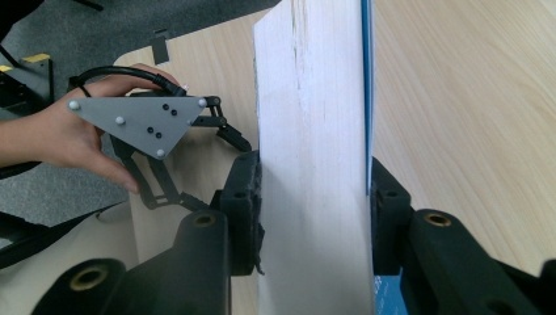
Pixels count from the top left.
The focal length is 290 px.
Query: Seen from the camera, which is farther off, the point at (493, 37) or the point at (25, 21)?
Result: The point at (25, 21)
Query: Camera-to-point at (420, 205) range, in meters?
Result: 0.305 m
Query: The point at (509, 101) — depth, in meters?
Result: 0.334 m
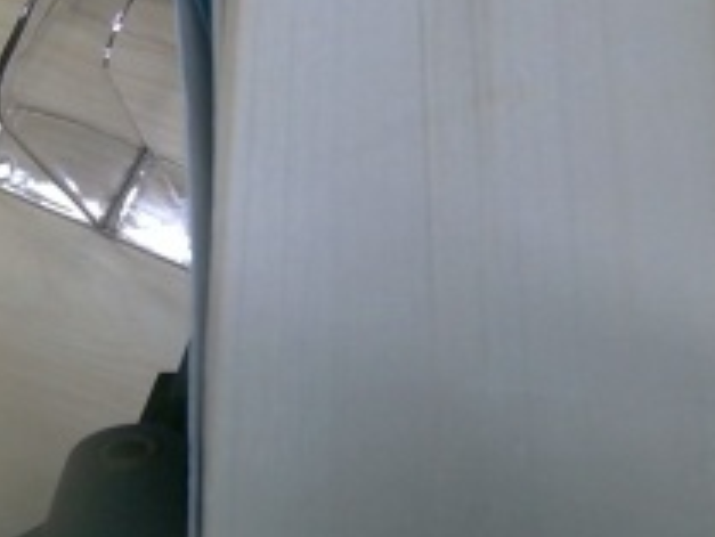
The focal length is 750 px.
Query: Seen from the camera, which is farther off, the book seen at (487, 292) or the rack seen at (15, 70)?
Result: The rack
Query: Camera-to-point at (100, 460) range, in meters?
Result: 0.080 m
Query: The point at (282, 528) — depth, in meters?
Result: 0.061 m
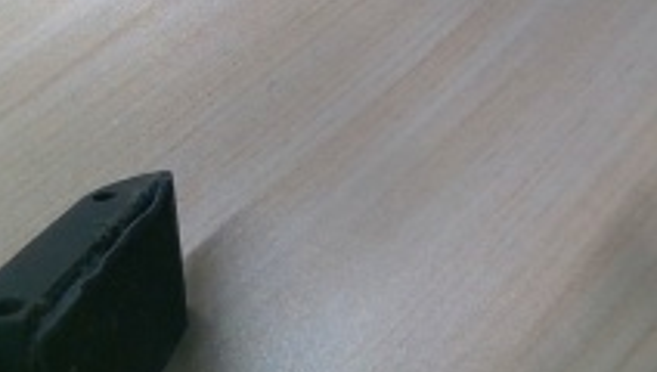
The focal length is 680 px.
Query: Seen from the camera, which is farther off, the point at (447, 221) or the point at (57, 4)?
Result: The point at (57, 4)
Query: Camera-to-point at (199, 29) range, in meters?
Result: 0.135 m
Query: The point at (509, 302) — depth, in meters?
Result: 0.106 m
